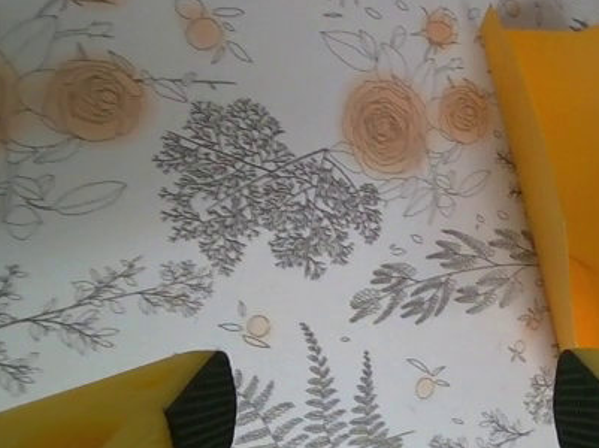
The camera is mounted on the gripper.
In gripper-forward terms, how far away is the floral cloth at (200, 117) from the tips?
About 115mm.
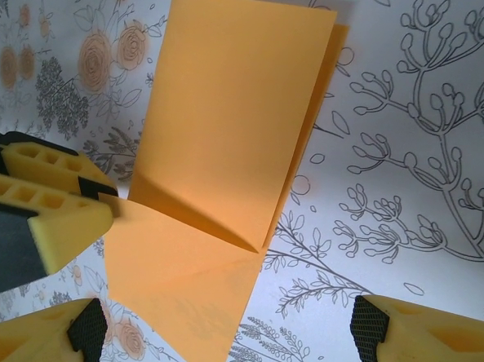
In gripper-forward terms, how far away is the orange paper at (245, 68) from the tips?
About 86mm.
